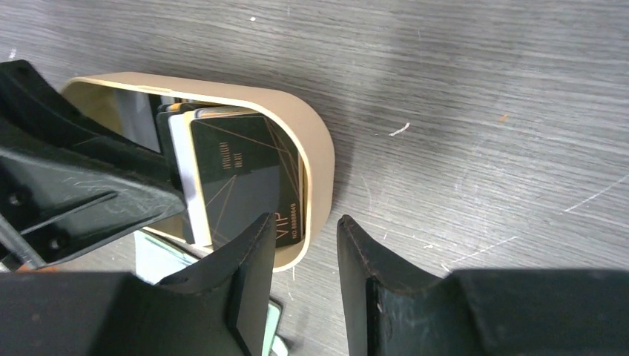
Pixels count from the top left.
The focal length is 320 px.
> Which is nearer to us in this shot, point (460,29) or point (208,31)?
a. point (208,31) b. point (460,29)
b.
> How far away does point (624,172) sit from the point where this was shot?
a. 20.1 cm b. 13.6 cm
b.
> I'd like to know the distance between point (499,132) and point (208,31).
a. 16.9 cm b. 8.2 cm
a.
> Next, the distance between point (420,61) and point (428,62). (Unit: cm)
0.3 cm
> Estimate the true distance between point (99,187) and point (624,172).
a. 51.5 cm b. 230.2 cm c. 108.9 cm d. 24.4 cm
d.
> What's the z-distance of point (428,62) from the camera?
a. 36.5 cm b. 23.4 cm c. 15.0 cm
c.
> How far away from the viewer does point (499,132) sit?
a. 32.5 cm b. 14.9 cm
b.
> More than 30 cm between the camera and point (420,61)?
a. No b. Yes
a.
